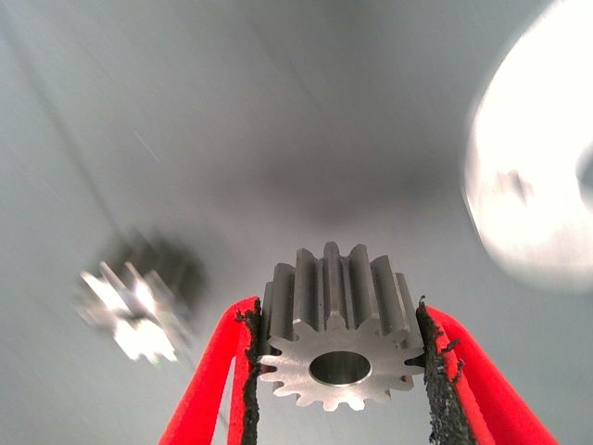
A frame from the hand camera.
Question: Exceeds 2.1cm in width: the larger gear? Reply YES or NO.
Answer: YES

